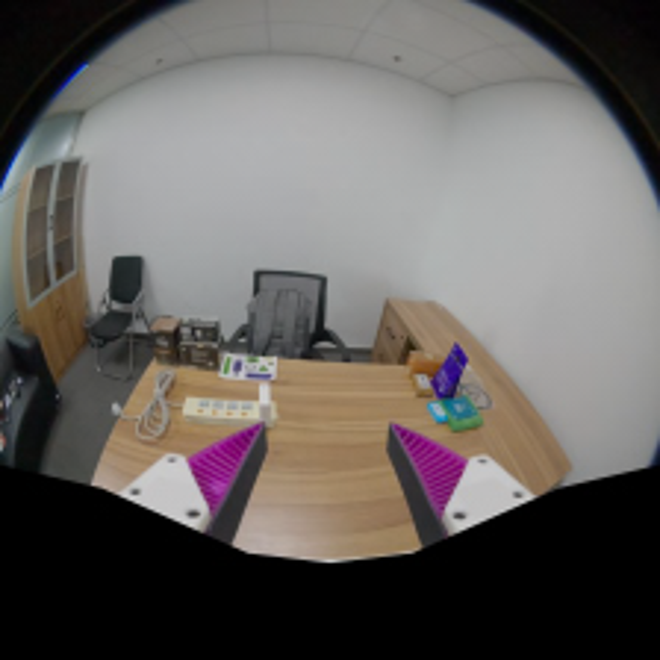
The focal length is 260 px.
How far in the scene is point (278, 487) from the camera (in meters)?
0.497

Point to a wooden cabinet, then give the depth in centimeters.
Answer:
[422,325], 139.4 centimeters

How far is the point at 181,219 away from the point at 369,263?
1469mm

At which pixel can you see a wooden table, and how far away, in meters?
[325,428], 0.683 meters

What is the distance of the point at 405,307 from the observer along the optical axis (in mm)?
1576

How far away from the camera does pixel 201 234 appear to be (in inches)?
63.01

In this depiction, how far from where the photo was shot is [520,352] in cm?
104.1

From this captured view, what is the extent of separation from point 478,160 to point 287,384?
5.853 ft

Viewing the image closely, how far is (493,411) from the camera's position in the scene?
821 millimetres

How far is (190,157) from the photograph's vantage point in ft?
4.240

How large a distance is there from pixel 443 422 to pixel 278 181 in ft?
5.527

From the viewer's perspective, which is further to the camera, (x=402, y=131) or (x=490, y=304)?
(x=402, y=131)

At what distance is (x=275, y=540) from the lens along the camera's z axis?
375mm

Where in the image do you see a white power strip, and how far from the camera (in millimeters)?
(216, 408), 627 millimeters

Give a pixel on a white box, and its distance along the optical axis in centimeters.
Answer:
(246, 366), 86.0 centimeters

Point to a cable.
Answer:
[157,399]

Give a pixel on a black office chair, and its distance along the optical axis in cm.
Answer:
[310, 284], 141.1 cm

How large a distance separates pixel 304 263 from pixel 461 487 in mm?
1868

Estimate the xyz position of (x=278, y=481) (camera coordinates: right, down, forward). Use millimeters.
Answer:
(-120, 352, 511)

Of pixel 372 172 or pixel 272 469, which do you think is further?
pixel 372 172

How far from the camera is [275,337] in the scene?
1270 mm

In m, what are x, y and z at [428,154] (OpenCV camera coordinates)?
(0.755, -1.339, 1.533)

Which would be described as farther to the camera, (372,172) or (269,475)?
(372,172)
